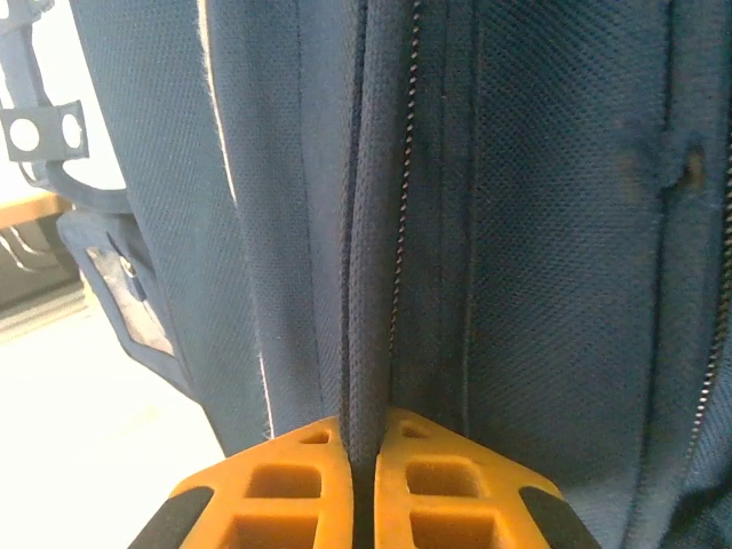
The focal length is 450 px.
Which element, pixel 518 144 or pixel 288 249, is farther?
pixel 288 249

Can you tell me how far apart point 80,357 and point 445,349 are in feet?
2.90

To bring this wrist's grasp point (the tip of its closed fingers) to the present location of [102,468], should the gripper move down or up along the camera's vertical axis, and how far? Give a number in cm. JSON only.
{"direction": "down", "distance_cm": 29.0}

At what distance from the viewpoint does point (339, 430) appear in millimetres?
81

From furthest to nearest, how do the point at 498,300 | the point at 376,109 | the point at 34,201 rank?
the point at 34,201
the point at 498,300
the point at 376,109

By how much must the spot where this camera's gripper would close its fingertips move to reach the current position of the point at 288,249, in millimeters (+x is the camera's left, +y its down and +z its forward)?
(17, -39, 6)

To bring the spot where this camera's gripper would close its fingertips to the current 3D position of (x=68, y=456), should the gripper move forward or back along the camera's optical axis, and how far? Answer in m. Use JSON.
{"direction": "forward", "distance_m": 0.629}

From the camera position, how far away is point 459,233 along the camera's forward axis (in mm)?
81

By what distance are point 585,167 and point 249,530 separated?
0.07 m

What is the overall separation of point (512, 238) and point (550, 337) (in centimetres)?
2.0

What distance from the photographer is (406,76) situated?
6.2cm

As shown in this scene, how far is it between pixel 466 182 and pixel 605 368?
1.66 inches

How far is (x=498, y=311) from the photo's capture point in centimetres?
8.5

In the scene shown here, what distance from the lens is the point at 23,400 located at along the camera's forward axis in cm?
73.0

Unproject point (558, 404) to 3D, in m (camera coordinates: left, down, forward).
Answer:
(-0.038, 0.026, 0.087)

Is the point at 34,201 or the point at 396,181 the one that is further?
the point at 34,201

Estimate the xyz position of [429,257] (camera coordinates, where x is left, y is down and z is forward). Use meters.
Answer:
(-0.012, -0.003, 0.082)

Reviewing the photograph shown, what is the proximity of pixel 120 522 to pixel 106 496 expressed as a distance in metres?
0.05

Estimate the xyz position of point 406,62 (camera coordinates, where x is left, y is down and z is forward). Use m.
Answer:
(-0.006, -0.029, 0.061)

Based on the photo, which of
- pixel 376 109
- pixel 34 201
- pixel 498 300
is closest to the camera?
pixel 376 109

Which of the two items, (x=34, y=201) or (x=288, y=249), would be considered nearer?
(x=288, y=249)

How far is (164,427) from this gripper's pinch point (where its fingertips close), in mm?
831

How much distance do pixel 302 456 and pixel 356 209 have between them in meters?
0.04

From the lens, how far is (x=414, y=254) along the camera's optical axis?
0.08 metres

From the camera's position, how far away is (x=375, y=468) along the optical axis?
7.1 cm

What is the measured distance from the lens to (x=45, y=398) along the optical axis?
744mm

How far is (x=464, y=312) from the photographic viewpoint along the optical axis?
0.09 meters
